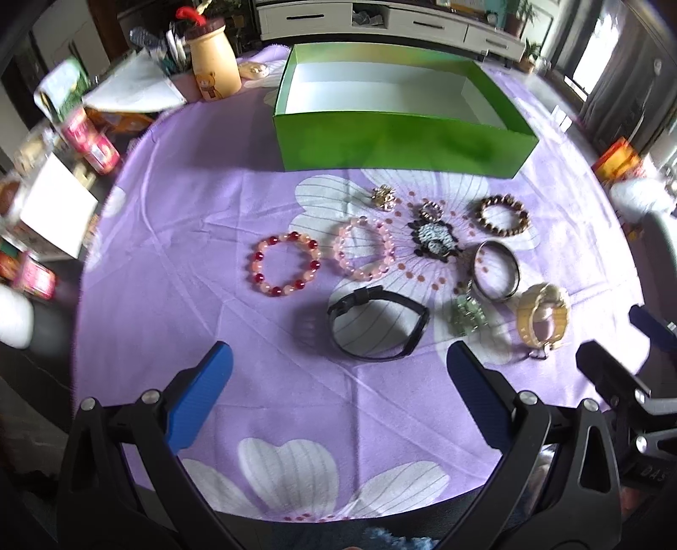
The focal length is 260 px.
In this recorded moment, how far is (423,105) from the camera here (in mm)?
307

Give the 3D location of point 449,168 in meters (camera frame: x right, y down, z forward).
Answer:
(0.123, -0.110, 0.254)

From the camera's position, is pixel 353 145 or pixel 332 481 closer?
pixel 332 481

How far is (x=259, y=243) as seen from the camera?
223 mm

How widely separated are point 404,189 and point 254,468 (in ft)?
0.947

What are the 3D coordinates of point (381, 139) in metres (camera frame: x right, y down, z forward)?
(0.040, -0.120, 0.218)

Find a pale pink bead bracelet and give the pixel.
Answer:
(364, 248)

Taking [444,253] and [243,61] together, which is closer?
[444,253]

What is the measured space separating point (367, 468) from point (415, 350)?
0.102 metres

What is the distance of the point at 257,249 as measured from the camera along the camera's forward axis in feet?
0.724

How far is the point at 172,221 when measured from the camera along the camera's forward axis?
0.765 feet

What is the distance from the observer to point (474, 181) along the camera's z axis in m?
0.258

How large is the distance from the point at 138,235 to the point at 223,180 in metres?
0.119

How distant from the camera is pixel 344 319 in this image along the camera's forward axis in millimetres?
200

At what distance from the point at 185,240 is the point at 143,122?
11.25 inches

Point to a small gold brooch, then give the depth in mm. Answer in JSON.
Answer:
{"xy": [383, 197], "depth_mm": 229}

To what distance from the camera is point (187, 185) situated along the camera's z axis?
252 mm

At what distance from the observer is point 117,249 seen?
0.722 ft

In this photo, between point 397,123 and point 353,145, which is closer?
point 397,123
